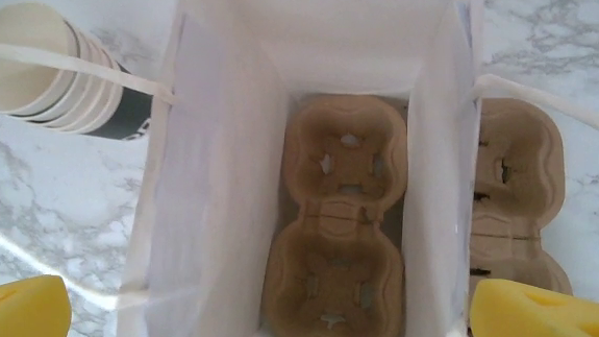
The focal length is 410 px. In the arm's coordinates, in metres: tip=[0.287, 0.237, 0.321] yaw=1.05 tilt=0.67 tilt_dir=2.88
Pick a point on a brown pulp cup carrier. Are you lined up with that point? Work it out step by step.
Brown pulp cup carrier: at (335, 269)
Spot straight below the gripper: (335, 248)
Gap right in the picture: about -0.002 m
Gap up in the picture: about -0.018 m
Picture right, in the arm's axes = (cos(yaw), sin(yaw)) = (cos(1.05), sin(1.05)) = (0.498, 0.867)
Picture up, in the arm's axes = (-sin(yaw), cos(yaw)) = (-0.867, 0.498)
Move = gap right * picture right + gap up * picture up = -0.002 * (0.498, 0.867) + (-0.018) * (-0.867, 0.498) = (0.015, -0.011) m
New position = tip + move = (0.287, 0.237) + (0.015, -0.011) = (0.302, 0.226) m
Length of the move = sqrt(0.015^2 + (-0.011)^2) = 0.019 m
Lined up (within 0.02 m)? 0.019 < 0.02, so yes
